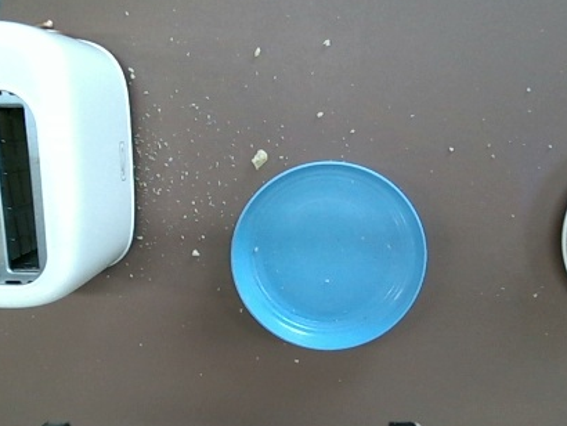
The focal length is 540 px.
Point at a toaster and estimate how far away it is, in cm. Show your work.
Pixel: (42, 94)
Opposite edges: (11, 22), (28, 305)
Apparent size = sqrt((28 - 11)^2 + (305 - 22)^2) = 284 px
Physical size ≈ 21.4 cm
Depth = focal length * physical size / apparent size = 540 * 21.4 / 284 = 40.7 cm
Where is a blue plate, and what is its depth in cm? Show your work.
Pixel: (327, 246)
Opposite edges: (231, 255), (426, 255)
Apparent size = 426 - 231 = 195 px
Physical size ≈ 19.9 cm
Depth = focal length * physical size / apparent size = 540 * 19.9 / 195 = 55.1 cm
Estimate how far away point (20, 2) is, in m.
0.53
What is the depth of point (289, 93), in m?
0.54
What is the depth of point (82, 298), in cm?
59.4
